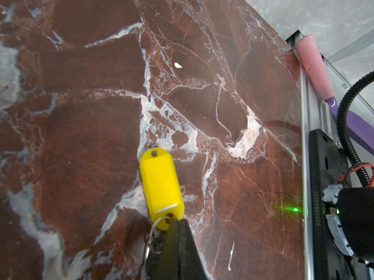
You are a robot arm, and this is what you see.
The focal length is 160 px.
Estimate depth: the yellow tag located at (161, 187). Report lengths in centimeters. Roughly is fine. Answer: 10 cm.
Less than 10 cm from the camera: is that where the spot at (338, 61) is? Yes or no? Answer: No.
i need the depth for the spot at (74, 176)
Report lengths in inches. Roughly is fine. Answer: 3 in.
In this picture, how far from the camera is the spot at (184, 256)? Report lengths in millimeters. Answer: 66 mm.
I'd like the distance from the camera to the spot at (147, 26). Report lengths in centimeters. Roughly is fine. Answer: 14 cm.
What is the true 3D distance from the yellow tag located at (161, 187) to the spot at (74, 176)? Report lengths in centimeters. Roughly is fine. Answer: 5 cm.
